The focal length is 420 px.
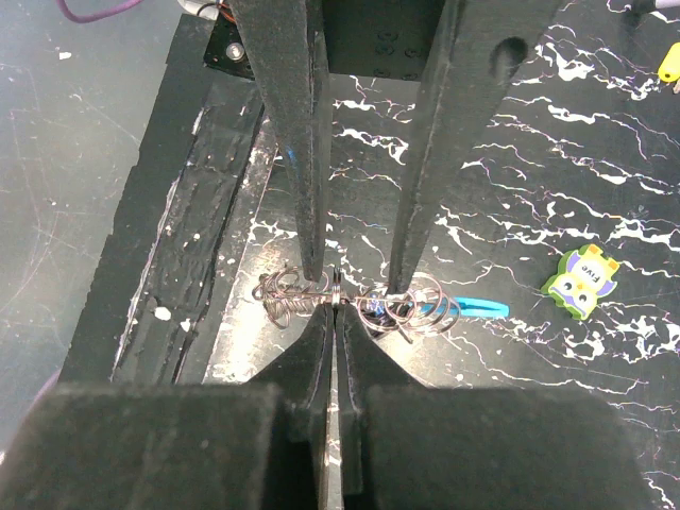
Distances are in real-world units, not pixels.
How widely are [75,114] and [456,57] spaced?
518 millimetres

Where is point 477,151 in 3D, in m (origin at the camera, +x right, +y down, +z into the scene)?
(0.150, -0.118, 0.456)

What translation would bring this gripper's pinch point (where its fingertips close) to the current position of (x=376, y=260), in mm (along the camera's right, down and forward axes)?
(40, -18, 298)

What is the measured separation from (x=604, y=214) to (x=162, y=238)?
0.482 meters

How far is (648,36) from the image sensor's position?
1.519 feet

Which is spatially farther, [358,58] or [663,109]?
[663,109]

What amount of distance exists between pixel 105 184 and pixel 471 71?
0.474m

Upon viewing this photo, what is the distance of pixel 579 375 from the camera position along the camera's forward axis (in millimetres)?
430

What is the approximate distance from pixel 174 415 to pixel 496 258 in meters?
0.450

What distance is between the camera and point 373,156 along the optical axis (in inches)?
18.04

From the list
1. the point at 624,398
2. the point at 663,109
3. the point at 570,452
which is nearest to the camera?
the point at 570,452

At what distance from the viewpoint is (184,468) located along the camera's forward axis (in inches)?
1.16

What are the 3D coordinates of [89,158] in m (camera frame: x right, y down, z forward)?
(-0.284, -0.114, 0.467)

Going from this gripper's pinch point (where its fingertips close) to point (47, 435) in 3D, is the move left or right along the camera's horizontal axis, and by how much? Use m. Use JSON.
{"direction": "left", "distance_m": 0.021}

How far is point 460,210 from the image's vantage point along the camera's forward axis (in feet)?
1.477

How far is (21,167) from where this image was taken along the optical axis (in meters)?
0.468

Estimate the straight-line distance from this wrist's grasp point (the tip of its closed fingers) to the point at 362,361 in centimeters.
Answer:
5.8

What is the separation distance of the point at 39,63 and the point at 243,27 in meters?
0.539

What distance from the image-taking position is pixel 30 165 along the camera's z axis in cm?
46.8

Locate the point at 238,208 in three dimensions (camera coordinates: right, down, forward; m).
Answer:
(-0.113, -0.056, 0.461)

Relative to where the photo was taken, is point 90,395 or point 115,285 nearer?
point 90,395

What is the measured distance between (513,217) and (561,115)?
0.128 m

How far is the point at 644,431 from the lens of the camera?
42.3cm

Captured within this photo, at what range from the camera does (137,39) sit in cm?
48.0

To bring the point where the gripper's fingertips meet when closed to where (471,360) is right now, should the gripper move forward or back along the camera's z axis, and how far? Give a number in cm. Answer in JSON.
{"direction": "forward", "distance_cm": 28.5}

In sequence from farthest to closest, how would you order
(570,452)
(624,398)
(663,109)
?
1. (663,109)
2. (624,398)
3. (570,452)

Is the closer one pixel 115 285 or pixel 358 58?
pixel 358 58
